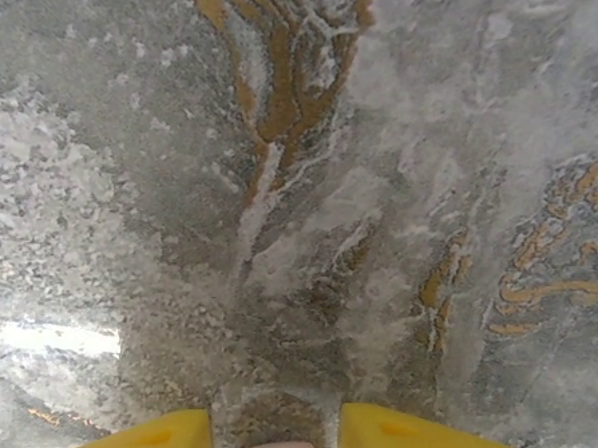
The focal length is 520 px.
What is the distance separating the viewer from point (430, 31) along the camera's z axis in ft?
0.23

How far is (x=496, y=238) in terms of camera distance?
8.1cm

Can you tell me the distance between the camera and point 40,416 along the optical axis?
0.301ft

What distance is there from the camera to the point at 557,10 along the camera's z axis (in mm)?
71

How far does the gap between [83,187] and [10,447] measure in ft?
0.18

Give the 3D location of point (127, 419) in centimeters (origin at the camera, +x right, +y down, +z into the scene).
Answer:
(-3.1, 3.5, 9.2)

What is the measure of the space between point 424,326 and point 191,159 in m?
0.05

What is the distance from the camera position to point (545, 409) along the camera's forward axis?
0.301 ft

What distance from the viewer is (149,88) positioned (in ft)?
0.24

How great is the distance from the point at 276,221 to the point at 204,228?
0.01m

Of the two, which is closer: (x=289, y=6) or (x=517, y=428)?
(x=289, y=6)

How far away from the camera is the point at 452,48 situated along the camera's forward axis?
0.07 meters

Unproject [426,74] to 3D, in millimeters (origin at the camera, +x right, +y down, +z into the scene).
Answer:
(17, -21, 73)

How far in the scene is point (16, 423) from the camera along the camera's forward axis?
0.303ft

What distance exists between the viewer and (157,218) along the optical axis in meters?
0.08

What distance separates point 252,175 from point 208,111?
0.01 meters

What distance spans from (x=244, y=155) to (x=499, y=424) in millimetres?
65

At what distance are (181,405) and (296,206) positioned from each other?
0.138ft

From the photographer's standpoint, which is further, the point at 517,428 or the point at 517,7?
the point at 517,428

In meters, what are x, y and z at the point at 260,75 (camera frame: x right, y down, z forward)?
(-0.005, -0.021, 0.073)
